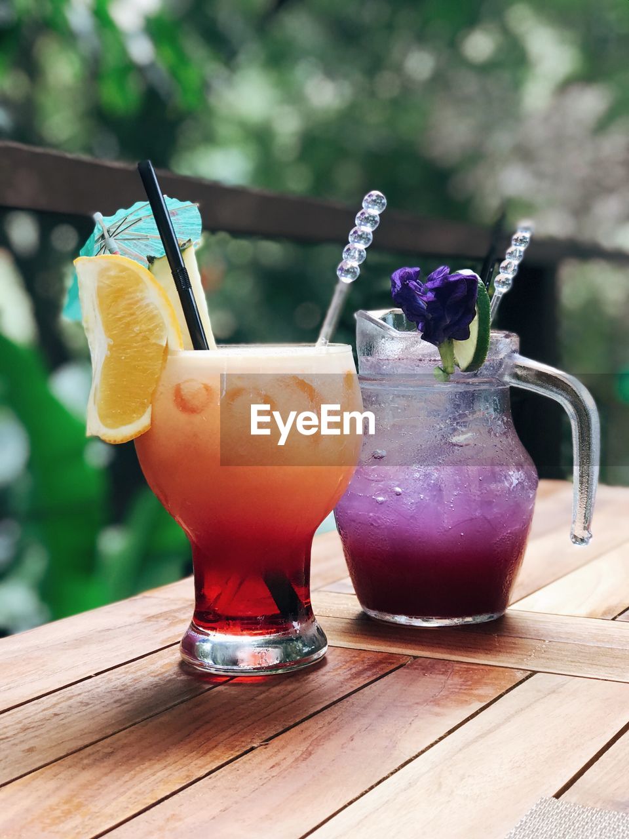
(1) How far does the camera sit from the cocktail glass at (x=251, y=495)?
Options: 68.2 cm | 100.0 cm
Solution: 68.2 cm
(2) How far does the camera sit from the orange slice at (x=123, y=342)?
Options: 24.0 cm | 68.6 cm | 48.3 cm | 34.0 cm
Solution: 68.6 cm
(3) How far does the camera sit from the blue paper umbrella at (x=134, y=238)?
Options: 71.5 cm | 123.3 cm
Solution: 71.5 cm
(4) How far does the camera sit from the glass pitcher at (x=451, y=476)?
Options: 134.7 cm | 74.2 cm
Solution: 74.2 cm
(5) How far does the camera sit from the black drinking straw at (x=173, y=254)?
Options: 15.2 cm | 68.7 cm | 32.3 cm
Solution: 68.7 cm
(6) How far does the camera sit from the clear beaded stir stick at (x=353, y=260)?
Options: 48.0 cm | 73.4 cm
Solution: 73.4 cm
